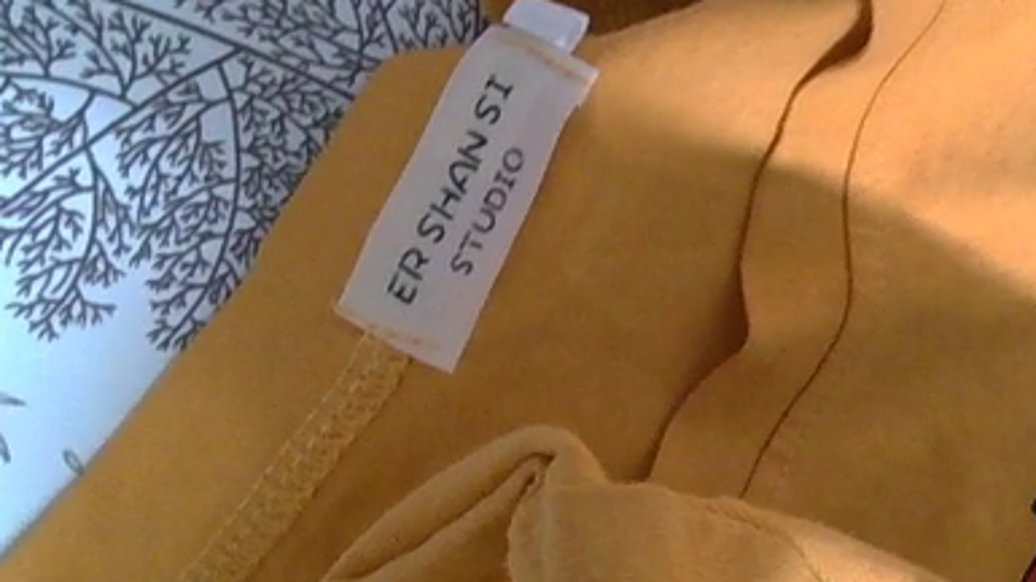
> How much jaw opening does the white sewn-in label require?
16 millimeters
> how long the white sewn-in label in real life
41 millimeters
> What's the z-distance of the white sewn-in label from the camera?
129 millimeters
